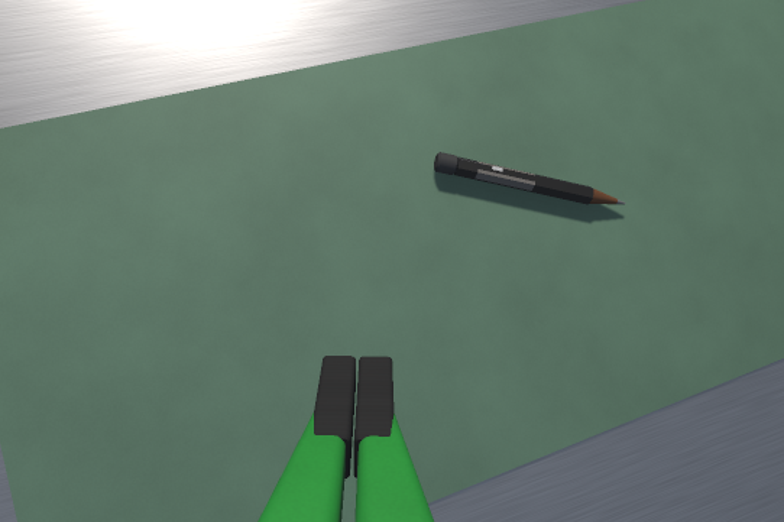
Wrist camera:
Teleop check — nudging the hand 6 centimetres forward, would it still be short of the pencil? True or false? true
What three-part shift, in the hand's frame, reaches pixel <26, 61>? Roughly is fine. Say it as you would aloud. left by fifteen centimetres / up by seven centimetres / forward by thirteen centimetres
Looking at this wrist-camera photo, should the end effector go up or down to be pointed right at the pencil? up
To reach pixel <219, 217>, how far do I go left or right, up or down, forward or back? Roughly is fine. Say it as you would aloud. left by six centimetres / up by one centimetre / forward by eleven centimetres
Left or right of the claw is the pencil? right
